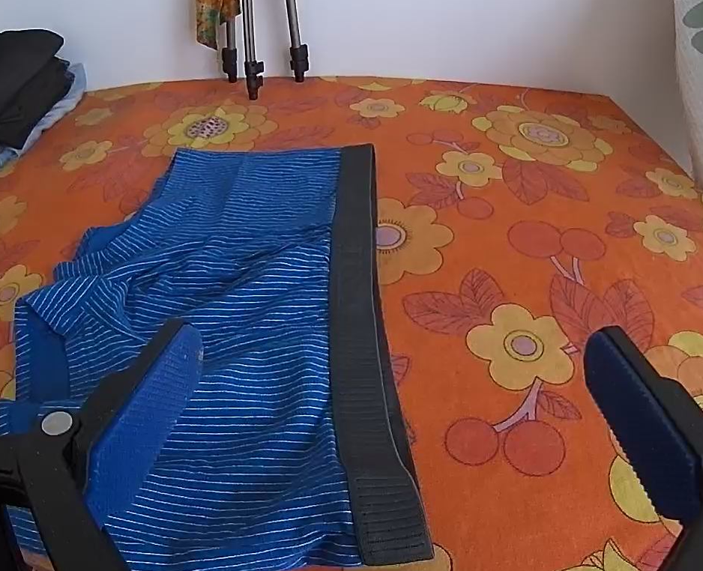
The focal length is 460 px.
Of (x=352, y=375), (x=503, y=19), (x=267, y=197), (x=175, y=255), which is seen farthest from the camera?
(x=503, y=19)

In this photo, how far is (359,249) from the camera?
326 millimetres

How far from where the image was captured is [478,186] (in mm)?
417

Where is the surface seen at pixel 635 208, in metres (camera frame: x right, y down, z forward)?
(0.280, -0.066, 0.390)

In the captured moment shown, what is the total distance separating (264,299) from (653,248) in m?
0.327

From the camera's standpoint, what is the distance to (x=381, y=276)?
0.331m

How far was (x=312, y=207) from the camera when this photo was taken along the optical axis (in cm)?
38.3

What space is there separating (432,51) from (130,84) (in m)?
0.500

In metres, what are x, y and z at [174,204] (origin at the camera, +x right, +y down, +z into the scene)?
(-0.155, -0.065, 0.376)

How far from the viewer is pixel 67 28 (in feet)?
1.902

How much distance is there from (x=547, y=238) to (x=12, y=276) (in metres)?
0.460

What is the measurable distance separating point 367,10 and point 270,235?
0.418m

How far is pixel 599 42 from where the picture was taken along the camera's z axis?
0.564m

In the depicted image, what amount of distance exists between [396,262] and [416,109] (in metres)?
0.295

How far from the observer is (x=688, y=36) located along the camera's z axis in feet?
1.326

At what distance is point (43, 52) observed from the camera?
52.4cm

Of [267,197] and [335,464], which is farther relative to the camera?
[267,197]

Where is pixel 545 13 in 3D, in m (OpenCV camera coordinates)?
(0.284, -0.389, 0.546)

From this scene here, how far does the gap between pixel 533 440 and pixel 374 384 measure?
9.5cm

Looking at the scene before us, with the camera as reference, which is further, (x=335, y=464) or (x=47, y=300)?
(x=47, y=300)

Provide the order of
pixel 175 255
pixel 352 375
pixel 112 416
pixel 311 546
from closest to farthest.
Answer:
pixel 112 416
pixel 311 546
pixel 352 375
pixel 175 255

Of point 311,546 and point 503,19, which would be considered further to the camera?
point 503,19

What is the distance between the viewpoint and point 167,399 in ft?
0.315
